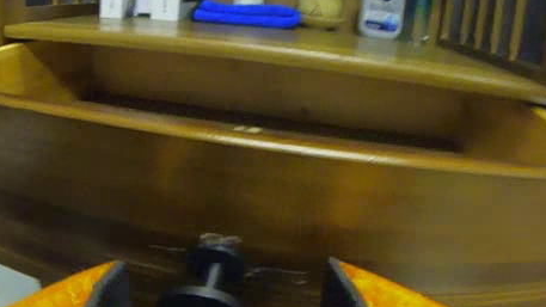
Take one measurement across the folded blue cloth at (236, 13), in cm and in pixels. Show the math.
Actual span ≈ 13.4 cm
Edges: (194, 10), (300, 19)
Span in pixels = √((300 - 194)² + (19 - 10)²) = 106 px
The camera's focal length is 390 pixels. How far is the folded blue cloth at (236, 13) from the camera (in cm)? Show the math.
Distance = focal length × actual span / span in pixels = 390 × 13.4 / 106 = 49.3 cm
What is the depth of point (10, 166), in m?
0.160
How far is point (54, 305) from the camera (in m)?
0.104
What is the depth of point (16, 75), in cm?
33.1
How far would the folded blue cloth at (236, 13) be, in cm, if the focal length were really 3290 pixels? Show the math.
Distance = focal length × actual span / span in pixels = 3290 × 13.4 / 106 = 415.9 cm
